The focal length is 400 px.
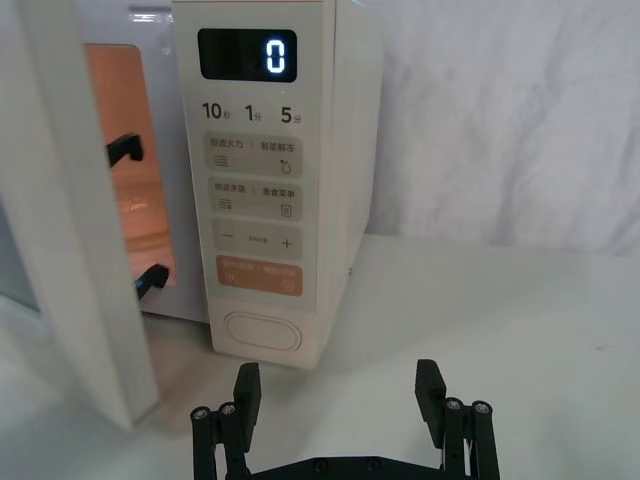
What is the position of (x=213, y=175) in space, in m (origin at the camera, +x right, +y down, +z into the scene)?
(-0.062, -0.039, 0.231)

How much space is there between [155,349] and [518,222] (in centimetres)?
49.5

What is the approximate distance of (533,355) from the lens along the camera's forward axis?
1.056 feet

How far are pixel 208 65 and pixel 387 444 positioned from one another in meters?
0.245

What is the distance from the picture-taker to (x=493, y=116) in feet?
1.661

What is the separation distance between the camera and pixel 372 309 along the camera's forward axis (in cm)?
37.2

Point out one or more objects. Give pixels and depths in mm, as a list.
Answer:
- orange key (259, 274): 254 mm
- button (262, 331): 275 mm
- display (247, 53): 196 mm

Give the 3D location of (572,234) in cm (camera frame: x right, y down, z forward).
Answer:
(35.8, -1.1, 55.2)

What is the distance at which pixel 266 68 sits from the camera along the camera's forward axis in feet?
0.648

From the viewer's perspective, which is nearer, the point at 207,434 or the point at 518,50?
the point at 207,434

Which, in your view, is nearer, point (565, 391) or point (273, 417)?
point (273, 417)

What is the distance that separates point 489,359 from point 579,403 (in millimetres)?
65

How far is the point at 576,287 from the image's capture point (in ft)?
1.360

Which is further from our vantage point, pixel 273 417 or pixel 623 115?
pixel 623 115

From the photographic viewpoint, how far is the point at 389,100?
51.9cm

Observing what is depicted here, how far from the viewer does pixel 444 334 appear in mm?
343

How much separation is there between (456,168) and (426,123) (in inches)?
2.96

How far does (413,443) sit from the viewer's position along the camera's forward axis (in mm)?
248
